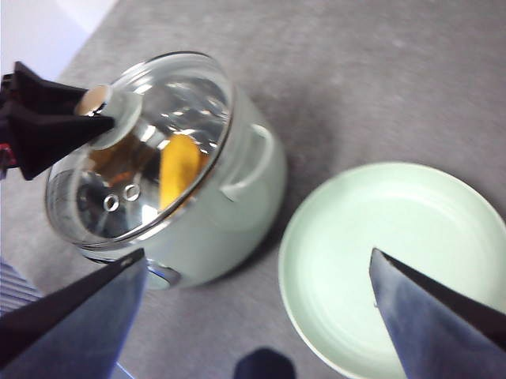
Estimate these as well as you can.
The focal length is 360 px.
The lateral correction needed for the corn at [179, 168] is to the left.
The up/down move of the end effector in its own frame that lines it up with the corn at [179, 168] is 2.2in down.
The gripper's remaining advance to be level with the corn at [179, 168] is 10.9in.
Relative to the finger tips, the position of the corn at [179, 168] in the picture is higher.
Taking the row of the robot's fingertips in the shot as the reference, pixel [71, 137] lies above it.
